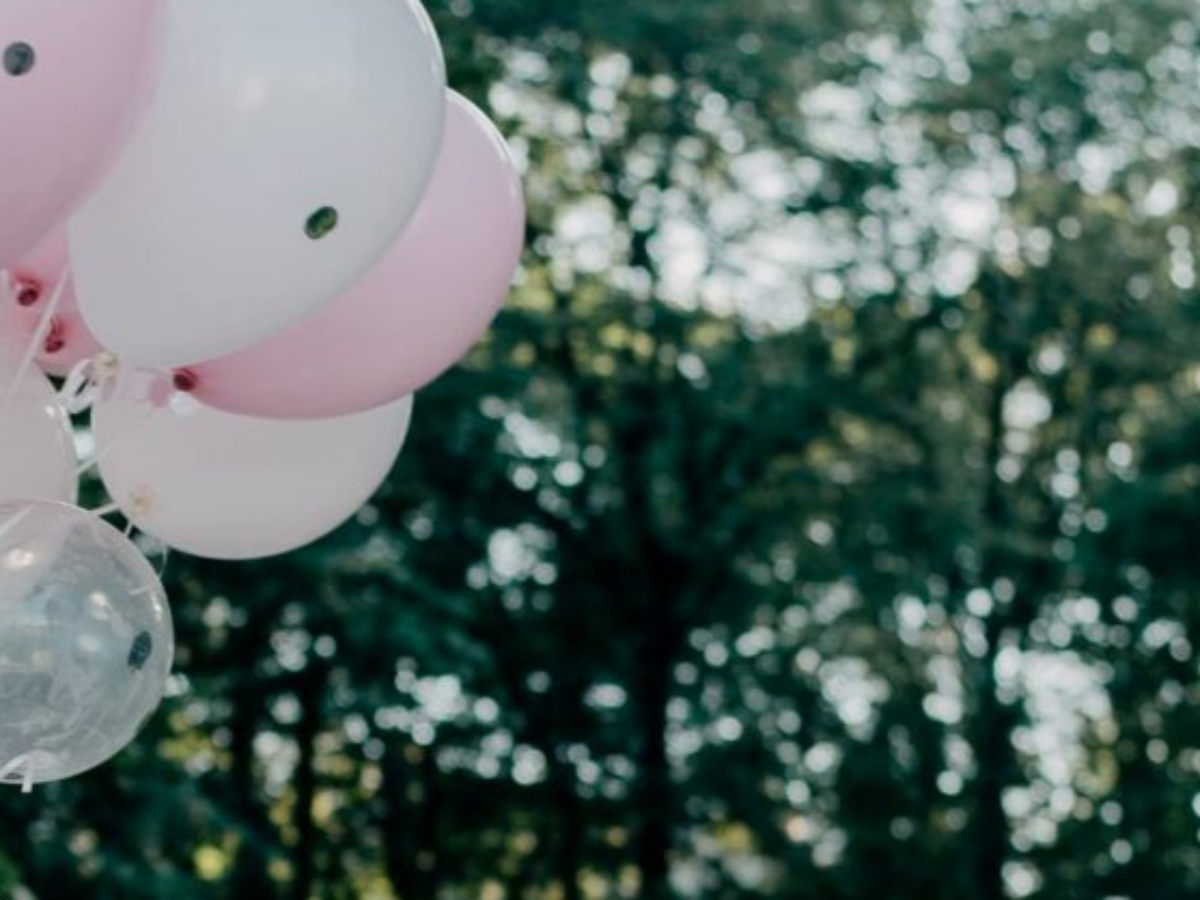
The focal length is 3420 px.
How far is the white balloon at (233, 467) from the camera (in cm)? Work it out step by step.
Edge pixels: (92, 428), (399, 453)
Real size ~ 37.7 cm
Size in the image = sqrt((399 - 92)**2 + (453 - 428)**2) = 308 px
Depth = focal length * real size / size in the image = 3420 * 37.7 / 308 = 418.6 cm
